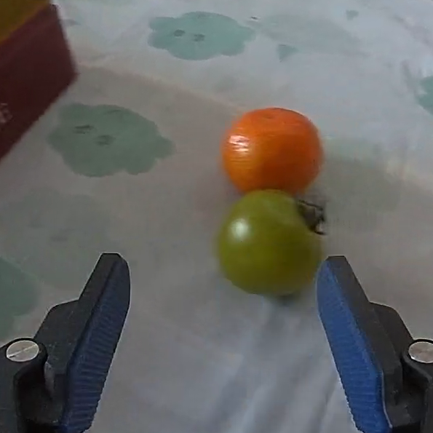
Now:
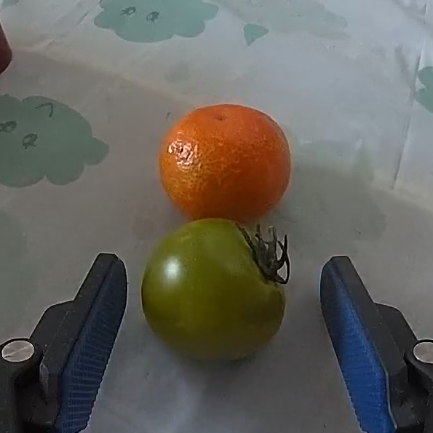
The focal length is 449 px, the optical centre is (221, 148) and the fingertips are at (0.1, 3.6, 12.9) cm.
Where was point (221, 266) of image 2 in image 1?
[279, 221]
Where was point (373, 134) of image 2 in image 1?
[386, 132]
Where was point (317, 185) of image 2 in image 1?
[342, 172]
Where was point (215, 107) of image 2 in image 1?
[263, 109]
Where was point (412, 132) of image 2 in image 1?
[417, 129]
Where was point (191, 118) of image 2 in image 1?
[246, 118]
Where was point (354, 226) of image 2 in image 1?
[372, 201]
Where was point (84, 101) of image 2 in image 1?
[147, 108]
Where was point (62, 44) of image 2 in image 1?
[121, 60]
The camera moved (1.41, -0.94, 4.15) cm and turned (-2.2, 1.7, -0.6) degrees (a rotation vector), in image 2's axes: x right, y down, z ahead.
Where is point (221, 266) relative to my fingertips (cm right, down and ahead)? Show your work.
Same point in image 1: (279, 221)
Lens distortion: small
With the camera's turn undone = (279, 221) rotated by (2.2, -1.7, 0.6) degrees = (265, 204)
Shift in y = 204 − 266 = -62 px
Pixels from centre = 204 − 148 = 56 px
Depth = (focal length × move down − pixels from centre × move ahead) ÷ shift = (449 × (-0.94) − 56 × 4.15) ÷ (-62) = (-422.06 − 232.4) ÷ (-62) = -654.46 ÷ (-62) = 10.6 cm
Right of the camera = (x − centre x) × depth ÷ focal length = (221 − 221) × 10.6 ÷ 449 = 0.0 cm
Down from the camera = (y − centre y) × depth ÷ focal length = (266 − 148) × 10.6 ÷ 449 = 2.8 cm
From the fingertips = (right, down, depth) − fingertips = (0.0, 2.8, 10.6) − (0.1, 3.6, 12.9) = (-0.1, -0.8, -2.3) cm
Would the fingertips close on that exact spot? maybe
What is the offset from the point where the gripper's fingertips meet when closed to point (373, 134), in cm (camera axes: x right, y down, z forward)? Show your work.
Same point in image 1: (386, 132)
Lens distortion: small
With the camera's turn undone = (386, 132) rotated by (2.2, -1.7, 0.6) degrees = (372, 117)
Shift in y = 117 − 134 = -17 px
Pixels from centre = 117 − 148 = -31 px
Depth = (focal length × move down − pixels from centre × move ahead) ÷ shift = (449 × (-0.94) − (-31) × 4.15) ÷ (-17) = (-422.06 − (-128.65)) ÷ (-17) = -293.41 ÷ (-17) = 17.3 cm
Right of the camera ≈ 6.1 cm
Down from the camera ≈ -0.5 cm
From the fingertips = (right, down, depth) − fingertips = (6.1, -0.5, 17.3) − (0.1, 3.6, 12.9) = (6.0, -4.1, 4.4) cm
Would the fingertips close on that exact spot? no
